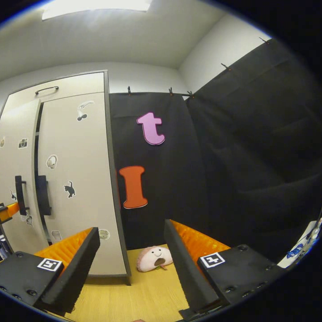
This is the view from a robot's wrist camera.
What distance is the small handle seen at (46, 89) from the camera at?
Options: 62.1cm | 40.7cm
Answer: 40.7cm
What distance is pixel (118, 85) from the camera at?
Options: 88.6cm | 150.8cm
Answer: 150.8cm
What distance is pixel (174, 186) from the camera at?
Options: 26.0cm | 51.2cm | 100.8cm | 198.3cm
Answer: 100.8cm
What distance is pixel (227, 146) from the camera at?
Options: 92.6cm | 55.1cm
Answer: 92.6cm
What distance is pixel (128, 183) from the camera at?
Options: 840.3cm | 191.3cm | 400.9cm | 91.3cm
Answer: 91.3cm
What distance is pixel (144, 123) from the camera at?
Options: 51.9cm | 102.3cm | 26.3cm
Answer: 102.3cm
